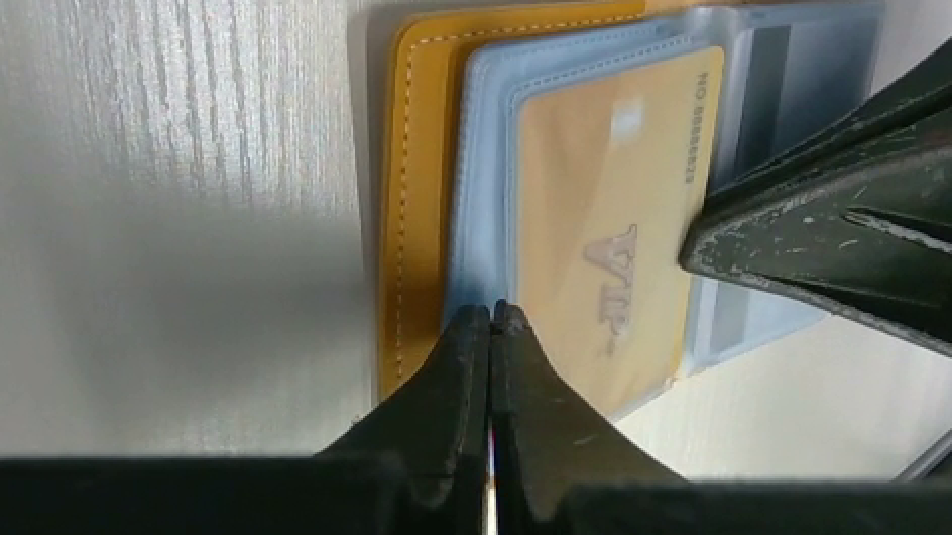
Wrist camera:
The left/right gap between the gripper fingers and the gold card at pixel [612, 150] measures 2.4 cm right.
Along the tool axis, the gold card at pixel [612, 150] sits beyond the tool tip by 3.2 cm.
